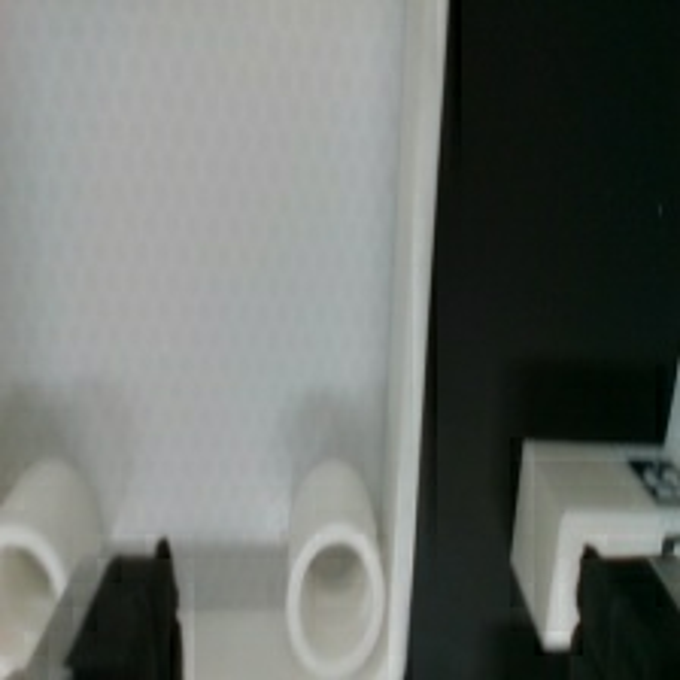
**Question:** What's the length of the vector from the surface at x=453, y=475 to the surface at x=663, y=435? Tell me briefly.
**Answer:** Best guess: 3.5 in.

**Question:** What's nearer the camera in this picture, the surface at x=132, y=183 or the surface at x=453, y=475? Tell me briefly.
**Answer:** The surface at x=132, y=183 is closer to the camera.

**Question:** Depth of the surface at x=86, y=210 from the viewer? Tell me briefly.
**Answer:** It's 6.3 in away.

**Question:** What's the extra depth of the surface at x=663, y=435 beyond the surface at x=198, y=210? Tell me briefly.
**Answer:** It's 1.4 in deeper.

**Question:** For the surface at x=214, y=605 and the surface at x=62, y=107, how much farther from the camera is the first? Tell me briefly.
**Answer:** About 1.4 in.

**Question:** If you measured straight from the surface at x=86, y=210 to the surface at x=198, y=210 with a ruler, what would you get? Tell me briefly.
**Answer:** About 1.4 in, straight-line.

